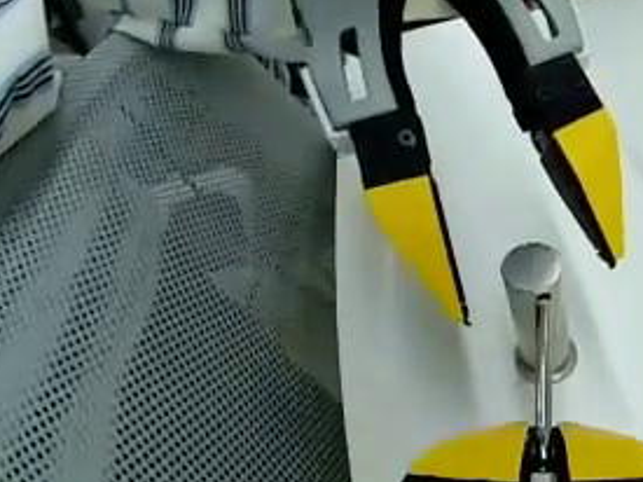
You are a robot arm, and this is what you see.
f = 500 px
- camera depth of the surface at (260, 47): 25.4 centimetres.
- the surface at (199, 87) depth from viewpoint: 29.4 centimetres.
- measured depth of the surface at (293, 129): 33.6 centimetres.
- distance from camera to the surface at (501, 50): 15.5 centimetres.
